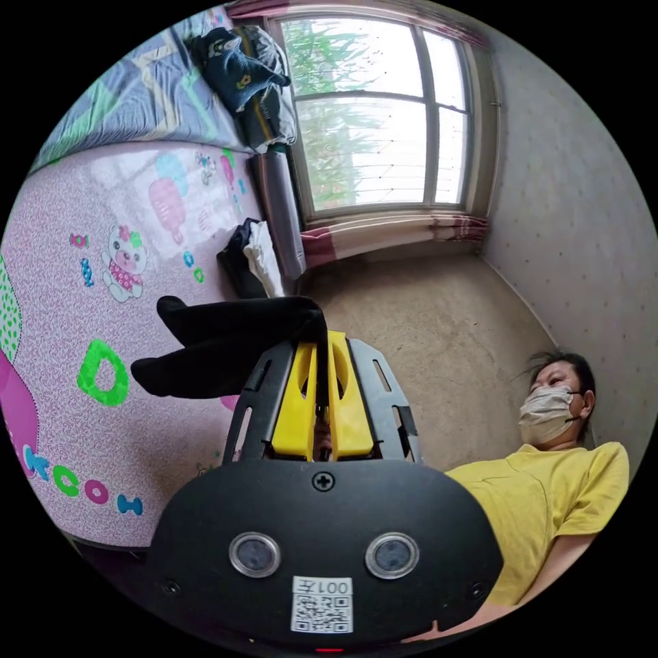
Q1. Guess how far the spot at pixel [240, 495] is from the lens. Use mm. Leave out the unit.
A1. 40

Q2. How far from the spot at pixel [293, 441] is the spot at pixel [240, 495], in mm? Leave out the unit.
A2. 27

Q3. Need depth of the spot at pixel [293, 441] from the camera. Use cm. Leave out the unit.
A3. 6.3

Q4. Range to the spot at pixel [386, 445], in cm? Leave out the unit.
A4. 6.2

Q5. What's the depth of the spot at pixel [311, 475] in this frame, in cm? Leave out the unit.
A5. 4.7

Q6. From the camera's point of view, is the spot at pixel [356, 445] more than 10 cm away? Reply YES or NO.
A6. NO

